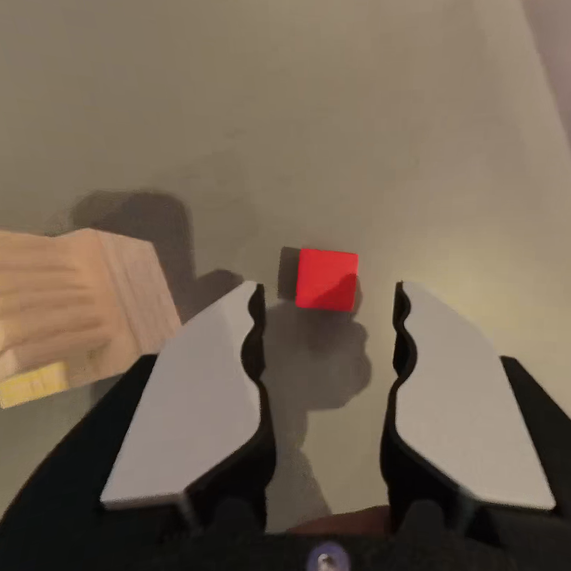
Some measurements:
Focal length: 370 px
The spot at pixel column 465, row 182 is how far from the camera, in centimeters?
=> 17.3cm
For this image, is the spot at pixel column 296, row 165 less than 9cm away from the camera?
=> No
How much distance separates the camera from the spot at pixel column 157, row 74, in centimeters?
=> 18.4cm
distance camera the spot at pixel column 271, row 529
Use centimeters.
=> 18.5cm
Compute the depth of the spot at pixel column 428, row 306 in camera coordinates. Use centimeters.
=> 10.5cm
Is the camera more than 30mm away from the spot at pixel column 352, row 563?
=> Yes
